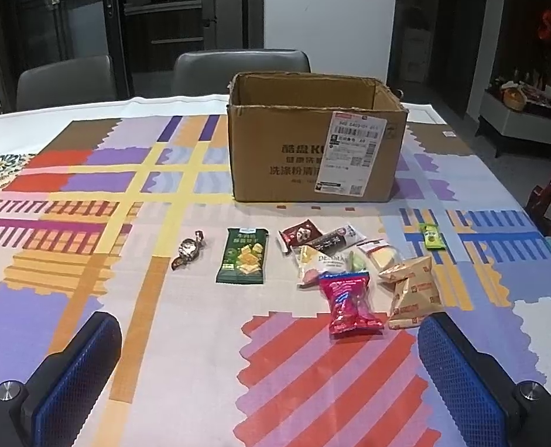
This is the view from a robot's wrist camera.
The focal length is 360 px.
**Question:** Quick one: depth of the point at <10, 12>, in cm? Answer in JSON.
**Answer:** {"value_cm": 135.7}

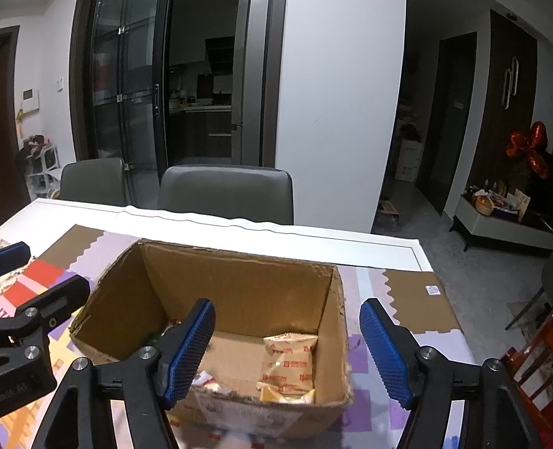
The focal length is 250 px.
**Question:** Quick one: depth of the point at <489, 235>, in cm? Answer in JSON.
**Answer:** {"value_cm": 165.3}

